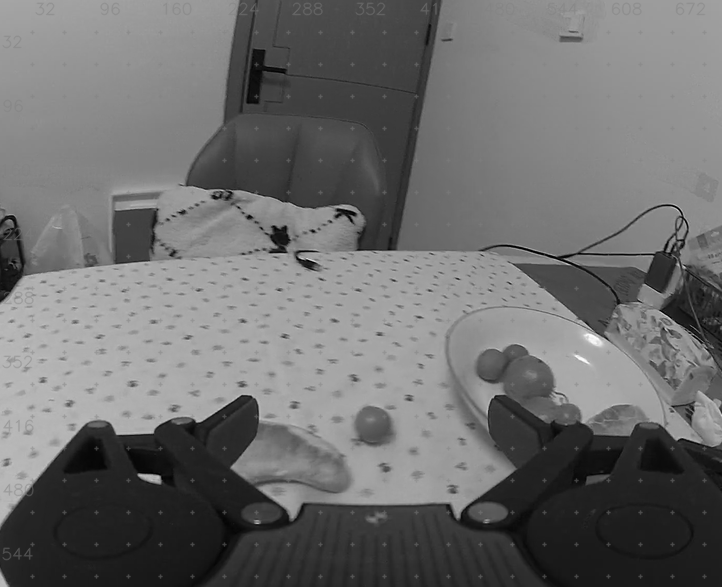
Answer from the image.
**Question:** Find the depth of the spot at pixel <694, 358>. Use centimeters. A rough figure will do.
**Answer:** 30 centimeters

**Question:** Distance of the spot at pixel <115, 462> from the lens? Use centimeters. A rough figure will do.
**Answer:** 7 centimeters

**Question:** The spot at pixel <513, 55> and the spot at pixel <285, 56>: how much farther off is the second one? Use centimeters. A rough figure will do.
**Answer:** 27 centimeters

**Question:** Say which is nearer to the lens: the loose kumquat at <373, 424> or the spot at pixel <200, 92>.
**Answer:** The loose kumquat at <373, 424>

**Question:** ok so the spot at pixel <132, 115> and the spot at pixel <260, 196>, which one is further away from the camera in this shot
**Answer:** The spot at pixel <132, 115>

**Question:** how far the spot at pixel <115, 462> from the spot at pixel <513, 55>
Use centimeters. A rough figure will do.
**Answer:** 148 centimeters

